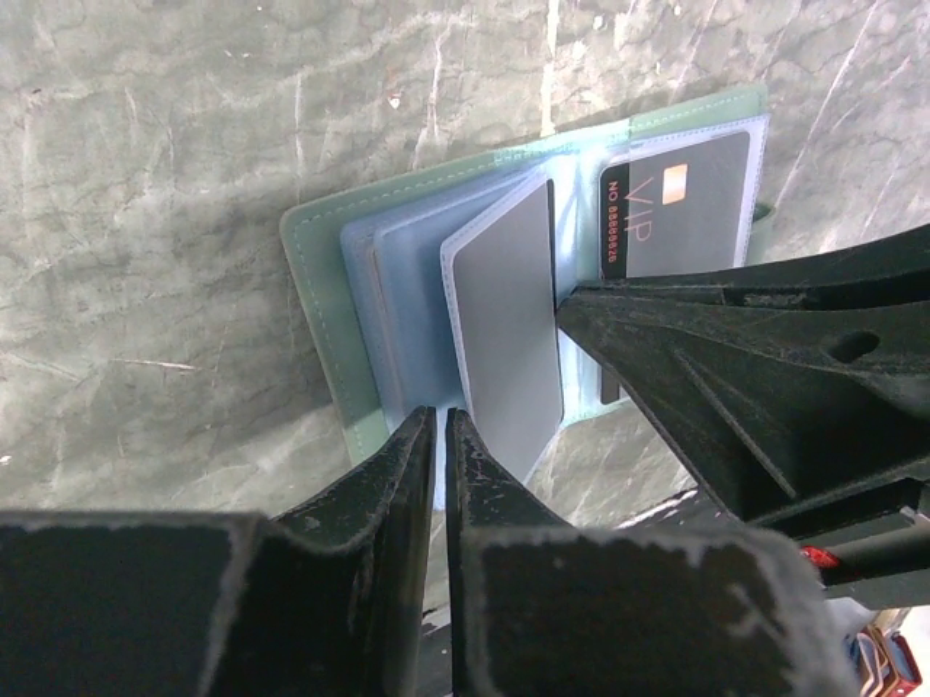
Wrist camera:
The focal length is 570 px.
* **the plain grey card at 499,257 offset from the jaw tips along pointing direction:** 3.0 centimeters
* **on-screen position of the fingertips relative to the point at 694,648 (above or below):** above
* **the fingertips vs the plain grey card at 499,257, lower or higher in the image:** lower
